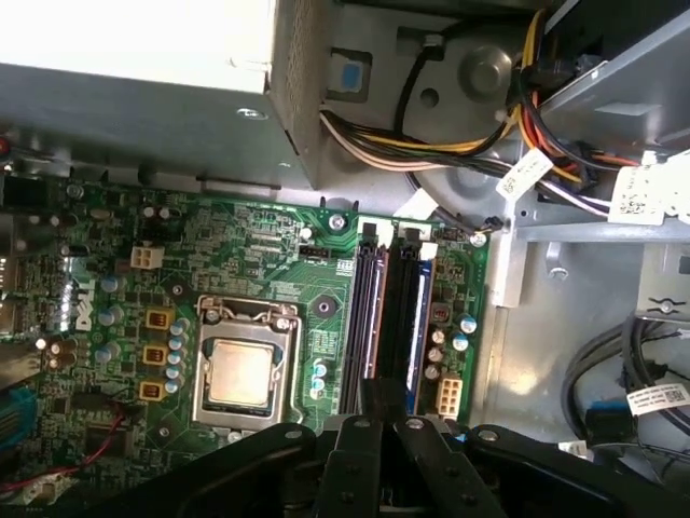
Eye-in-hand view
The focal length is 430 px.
Q: Find the distance between the surface at column 231, row 245 and the camera. I need it in centimetres.
A: 21.5 centimetres
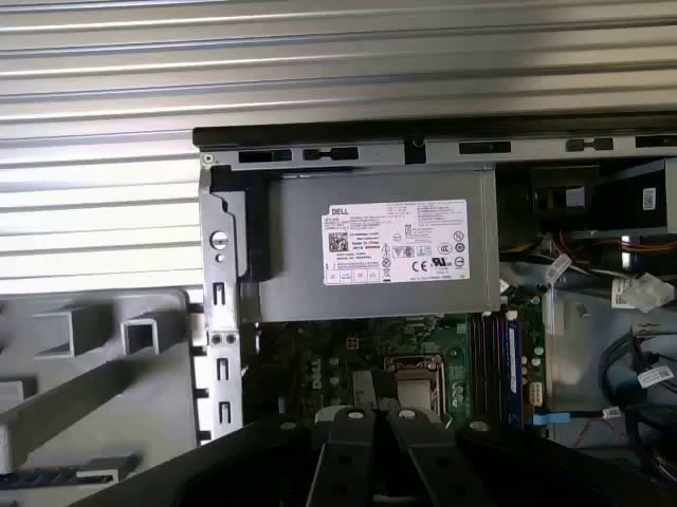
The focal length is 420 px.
Q: Find the distance between the surface at column 377, row 187 and the camera. I need it in centimetres.
A: 22.2 centimetres
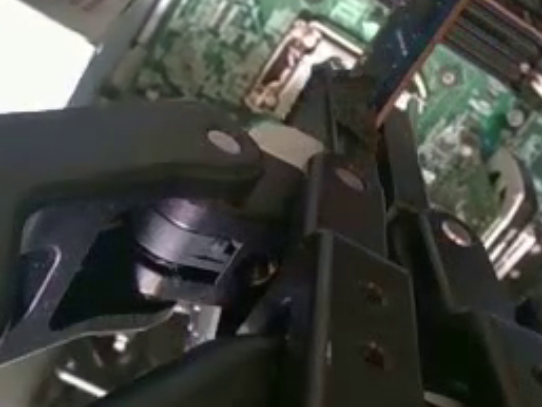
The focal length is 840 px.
Q: Find the distance between the surface at column 534, row 176 and the camera. I need it in centimetres.
A: 40.8 centimetres
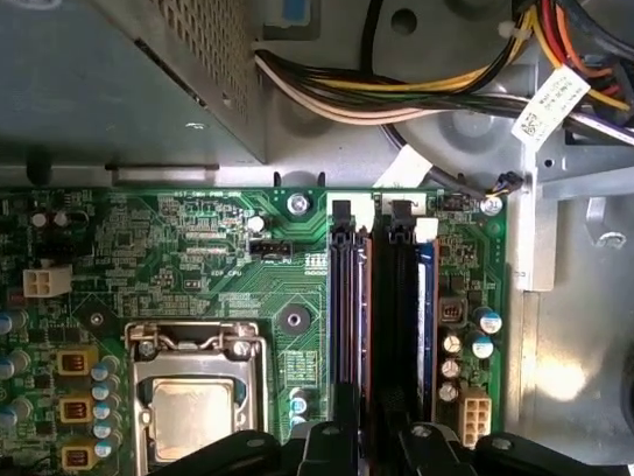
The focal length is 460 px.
Q: Find the distance between the surface at column 469, row 15 and the camera. I need it in centimetres.
A: 18.0 centimetres
